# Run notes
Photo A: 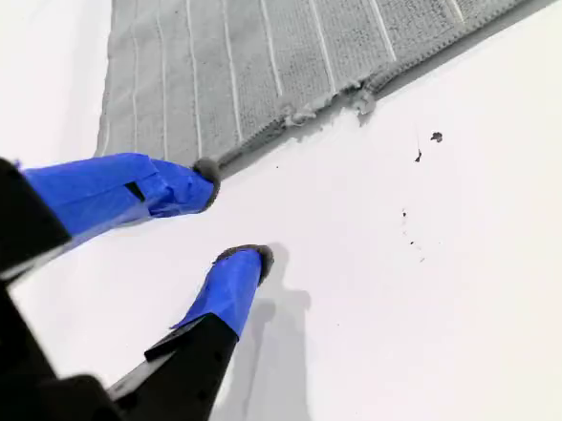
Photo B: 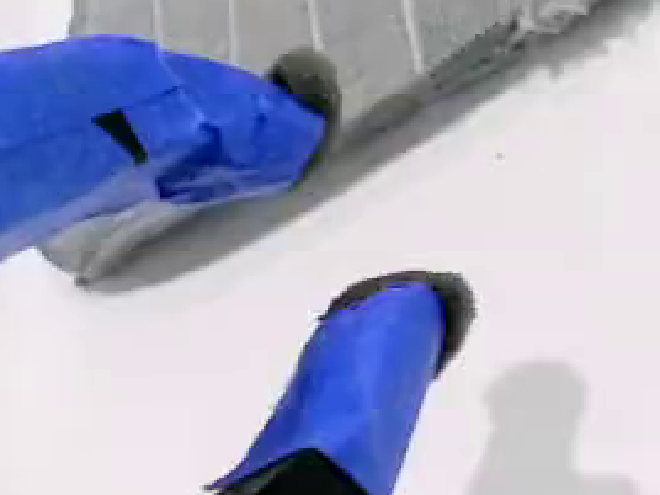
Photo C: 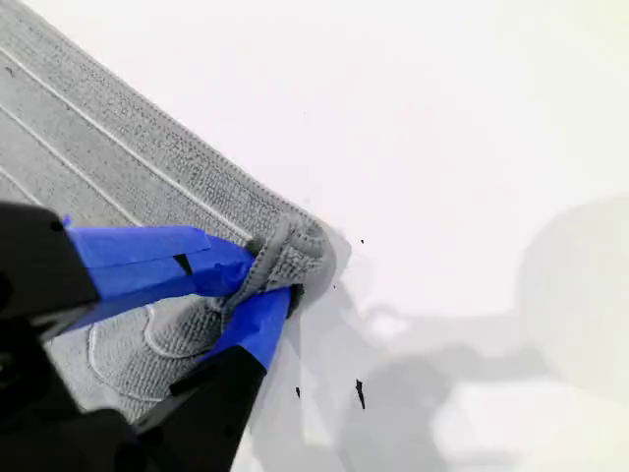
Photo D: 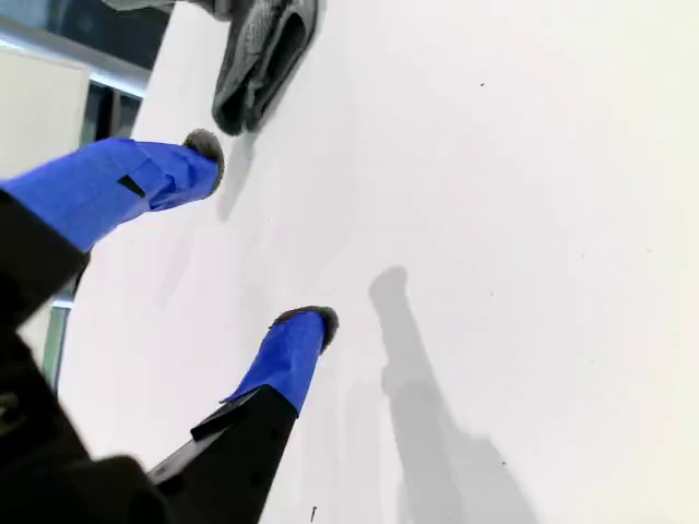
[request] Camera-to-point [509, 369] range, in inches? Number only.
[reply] 4.5
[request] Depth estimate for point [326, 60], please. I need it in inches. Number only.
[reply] 8.6
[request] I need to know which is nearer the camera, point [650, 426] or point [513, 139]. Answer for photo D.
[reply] point [650, 426]
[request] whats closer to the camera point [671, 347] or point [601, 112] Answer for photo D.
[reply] point [671, 347]
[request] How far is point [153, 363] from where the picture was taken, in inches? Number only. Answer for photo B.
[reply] 9.0
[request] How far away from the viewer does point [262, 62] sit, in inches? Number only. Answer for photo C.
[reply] 6.1
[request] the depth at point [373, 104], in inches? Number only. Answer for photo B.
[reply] 8.3
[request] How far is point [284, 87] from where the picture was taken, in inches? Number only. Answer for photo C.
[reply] 5.9
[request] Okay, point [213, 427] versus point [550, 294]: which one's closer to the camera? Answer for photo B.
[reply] point [550, 294]
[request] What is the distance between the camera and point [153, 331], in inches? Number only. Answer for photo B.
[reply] 9.1
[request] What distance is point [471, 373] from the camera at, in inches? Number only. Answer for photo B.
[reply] 7.1
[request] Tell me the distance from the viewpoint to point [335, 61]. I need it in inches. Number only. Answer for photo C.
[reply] 5.8
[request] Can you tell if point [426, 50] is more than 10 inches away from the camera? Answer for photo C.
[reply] no
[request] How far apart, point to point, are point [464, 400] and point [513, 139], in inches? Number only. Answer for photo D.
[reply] 2.7
